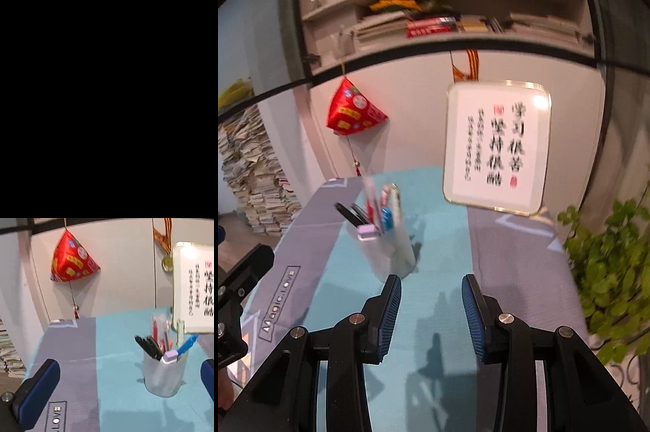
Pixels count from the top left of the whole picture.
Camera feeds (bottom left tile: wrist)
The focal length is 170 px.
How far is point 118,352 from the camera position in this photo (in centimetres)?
40.5

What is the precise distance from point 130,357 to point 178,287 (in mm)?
217

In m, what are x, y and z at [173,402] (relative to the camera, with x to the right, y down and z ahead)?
(0.113, 0.142, 0.263)

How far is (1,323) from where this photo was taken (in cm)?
87.7

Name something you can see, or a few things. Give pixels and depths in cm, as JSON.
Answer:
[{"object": "translucent pen cup", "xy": [164, 376], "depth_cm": 24.8}, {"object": "red ornament", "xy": [74, 262], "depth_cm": 54.2}, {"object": "tablecloth", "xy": [125, 408], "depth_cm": 27.4}, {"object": "blue pen", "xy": [187, 342], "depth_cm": 22.6}, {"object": "lilac eraser", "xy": [170, 356], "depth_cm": 23.0}, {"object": "framed calligraphy plaque", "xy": [205, 290], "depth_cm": 38.0}]

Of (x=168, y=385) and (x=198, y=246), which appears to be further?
(x=198, y=246)

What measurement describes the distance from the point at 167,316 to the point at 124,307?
0.987 feet

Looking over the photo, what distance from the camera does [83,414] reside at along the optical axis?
0.275 metres

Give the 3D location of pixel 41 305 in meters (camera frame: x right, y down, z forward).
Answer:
(-0.318, -0.087, 0.767)

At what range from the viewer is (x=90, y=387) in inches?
12.88

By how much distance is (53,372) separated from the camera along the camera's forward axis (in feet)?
0.351

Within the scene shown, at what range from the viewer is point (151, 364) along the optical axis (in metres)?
0.256

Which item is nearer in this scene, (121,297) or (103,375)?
(103,375)

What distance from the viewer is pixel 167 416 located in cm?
24.3

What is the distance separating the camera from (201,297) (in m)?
0.387

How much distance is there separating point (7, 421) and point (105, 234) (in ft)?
2.209

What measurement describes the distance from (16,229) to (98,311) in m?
0.510

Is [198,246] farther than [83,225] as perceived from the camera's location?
No
